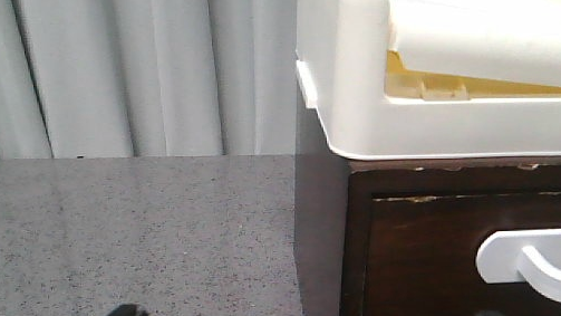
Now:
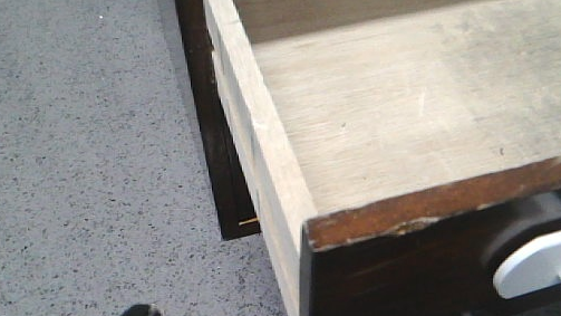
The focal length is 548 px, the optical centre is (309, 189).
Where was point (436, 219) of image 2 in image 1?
moved
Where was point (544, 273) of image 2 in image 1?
moved
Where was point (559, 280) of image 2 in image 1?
moved
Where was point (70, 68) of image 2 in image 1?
[208, 269]
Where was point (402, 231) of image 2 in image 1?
moved
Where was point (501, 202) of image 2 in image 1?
moved
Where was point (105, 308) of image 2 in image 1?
out of view
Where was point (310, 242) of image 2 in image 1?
moved
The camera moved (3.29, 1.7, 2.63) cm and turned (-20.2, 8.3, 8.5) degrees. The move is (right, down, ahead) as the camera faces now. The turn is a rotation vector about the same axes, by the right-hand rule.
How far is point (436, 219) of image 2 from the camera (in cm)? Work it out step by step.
In image 1: it moved, so can't triangulate
Depth ≈ 12.9 cm
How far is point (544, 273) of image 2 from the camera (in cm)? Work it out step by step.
In image 1: it moved, so can't triangulate
Depth ≈ 15.8 cm
